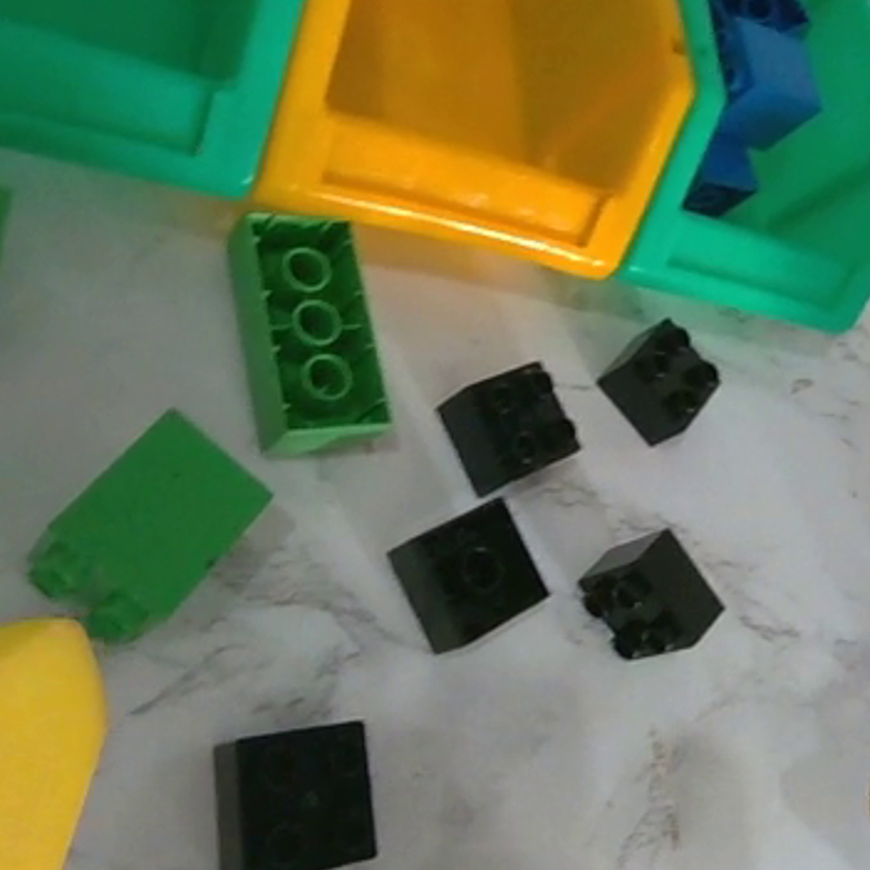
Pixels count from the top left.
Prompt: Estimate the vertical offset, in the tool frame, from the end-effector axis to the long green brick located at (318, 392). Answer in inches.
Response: Move the gripper 2.3 in down.

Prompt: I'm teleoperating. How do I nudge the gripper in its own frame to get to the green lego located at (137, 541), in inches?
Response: Shift 3.8 in to the left, 2.4 in down and 3.7 in forward.

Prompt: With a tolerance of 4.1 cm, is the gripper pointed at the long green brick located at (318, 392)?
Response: No.

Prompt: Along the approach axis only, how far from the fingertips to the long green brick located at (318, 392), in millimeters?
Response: Around 153 mm forward.

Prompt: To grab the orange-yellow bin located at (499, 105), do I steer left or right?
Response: The orange-yellow bin located at (499, 105)? left.

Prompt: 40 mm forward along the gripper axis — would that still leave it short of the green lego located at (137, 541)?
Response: Yes.

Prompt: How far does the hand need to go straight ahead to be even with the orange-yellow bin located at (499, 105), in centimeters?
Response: Around 29.4 cm to go.

